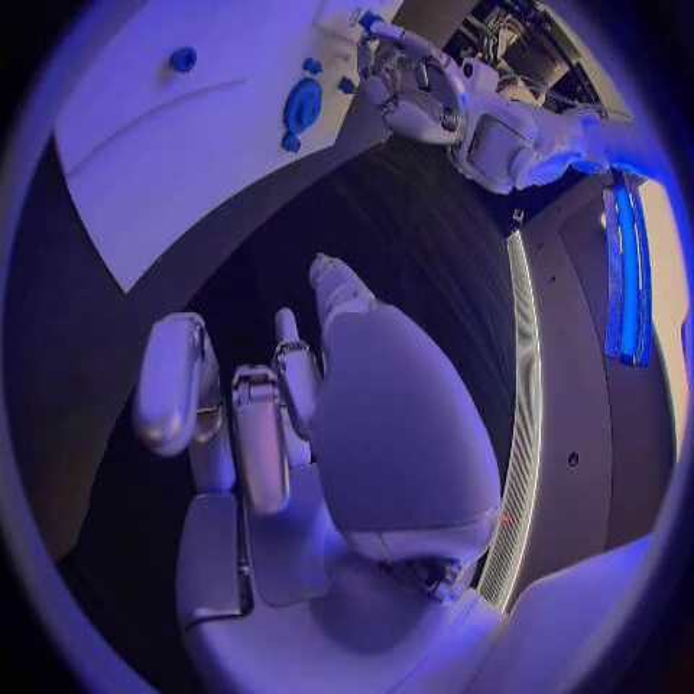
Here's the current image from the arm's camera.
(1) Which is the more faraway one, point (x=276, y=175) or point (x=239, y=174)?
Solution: Point (x=276, y=175).
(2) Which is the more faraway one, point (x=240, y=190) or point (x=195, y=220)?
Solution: Point (x=240, y=190).
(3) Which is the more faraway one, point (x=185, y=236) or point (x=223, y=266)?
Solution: Point (x=223, y=266).
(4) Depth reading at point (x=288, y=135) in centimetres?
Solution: 18.5 centimetres.
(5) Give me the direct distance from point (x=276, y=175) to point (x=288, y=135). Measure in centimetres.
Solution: 7.2 centimetres.
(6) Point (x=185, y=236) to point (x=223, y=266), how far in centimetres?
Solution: 11.1 centimetres.
